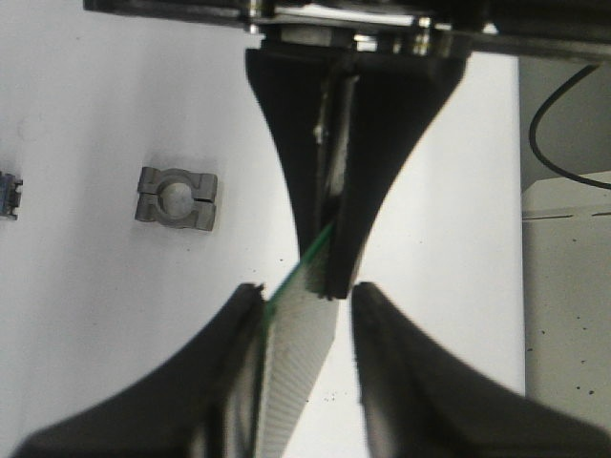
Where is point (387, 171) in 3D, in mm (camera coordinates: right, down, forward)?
(20, -9, 115)

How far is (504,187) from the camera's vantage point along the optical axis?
0.329 meters

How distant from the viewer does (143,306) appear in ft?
1.030

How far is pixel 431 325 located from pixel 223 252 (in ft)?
0.484

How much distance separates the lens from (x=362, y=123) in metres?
0.111

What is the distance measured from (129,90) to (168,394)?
12.53 inches

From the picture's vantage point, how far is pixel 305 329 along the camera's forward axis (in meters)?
0.128

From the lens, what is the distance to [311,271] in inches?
4.78

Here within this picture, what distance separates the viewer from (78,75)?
1.137 feet

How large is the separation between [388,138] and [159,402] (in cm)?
7.5

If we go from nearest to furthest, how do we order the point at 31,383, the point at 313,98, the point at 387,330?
the point at 387,330 < the point at 313,98 < the point at 31,383

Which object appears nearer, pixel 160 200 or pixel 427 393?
pixel 427 393

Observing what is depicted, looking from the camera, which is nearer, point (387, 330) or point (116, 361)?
point (387, 330)

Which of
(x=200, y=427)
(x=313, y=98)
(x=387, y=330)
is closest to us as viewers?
(x=200, y=427)

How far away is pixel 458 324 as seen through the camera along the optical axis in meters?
0.311

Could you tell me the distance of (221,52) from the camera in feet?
1.151

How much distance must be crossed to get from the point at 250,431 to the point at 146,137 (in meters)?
0.284

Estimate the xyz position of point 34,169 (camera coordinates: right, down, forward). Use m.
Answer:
(-0.191, -0.027, 0.332)

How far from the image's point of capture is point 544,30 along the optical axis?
0.353ft

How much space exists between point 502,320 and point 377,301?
0.781 feet

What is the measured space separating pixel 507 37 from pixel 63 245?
1.008 ft

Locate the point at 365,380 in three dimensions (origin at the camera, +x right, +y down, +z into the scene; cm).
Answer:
(1.2, 3.7, 10.0)

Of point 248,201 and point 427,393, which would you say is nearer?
point 427,393
